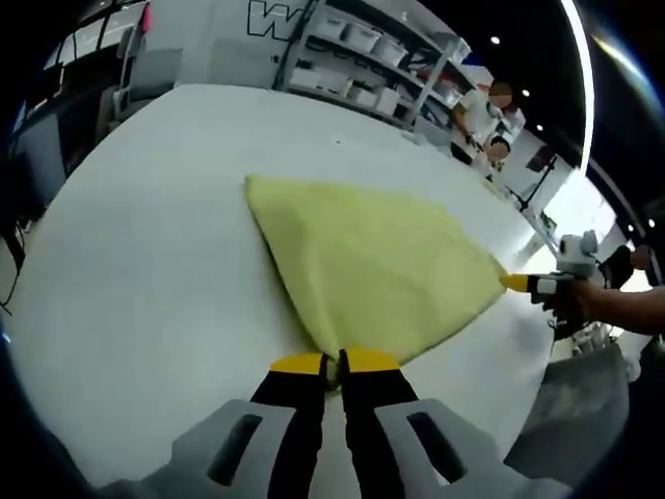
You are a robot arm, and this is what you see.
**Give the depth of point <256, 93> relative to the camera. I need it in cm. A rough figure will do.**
About 61 cm from the camera.

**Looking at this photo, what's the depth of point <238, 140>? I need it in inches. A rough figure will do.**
About 12 in.

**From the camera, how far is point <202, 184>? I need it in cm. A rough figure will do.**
Maybe 20 cm.

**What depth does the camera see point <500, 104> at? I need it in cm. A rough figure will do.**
The camera is 106 cm from point <500, 104>.

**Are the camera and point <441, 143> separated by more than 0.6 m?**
Yes.

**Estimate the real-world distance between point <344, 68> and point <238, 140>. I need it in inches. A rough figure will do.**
Just about 104 in.

